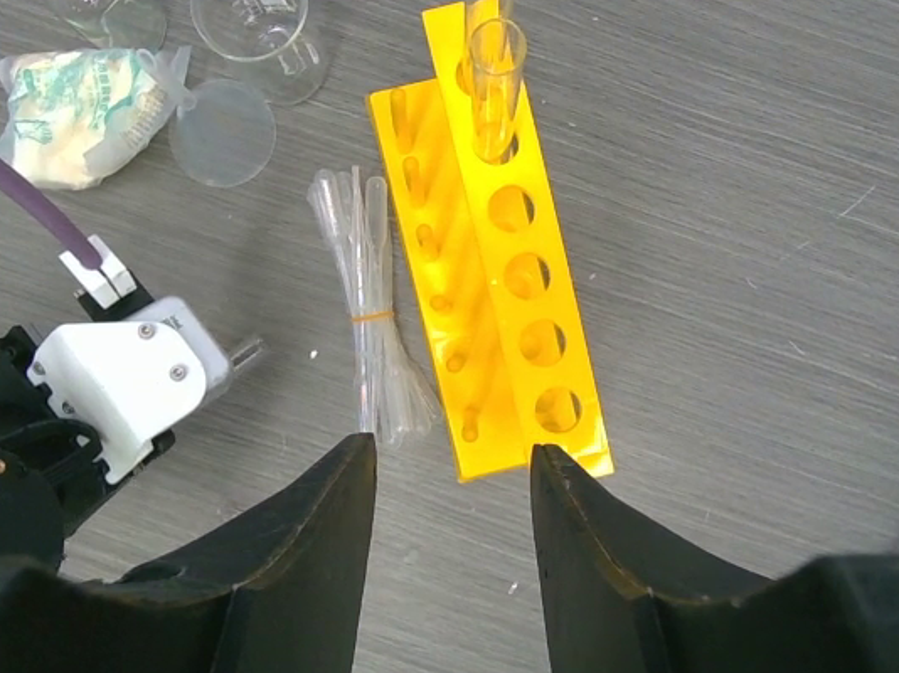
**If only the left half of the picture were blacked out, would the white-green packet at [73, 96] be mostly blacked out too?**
yes

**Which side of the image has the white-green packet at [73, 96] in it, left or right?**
left

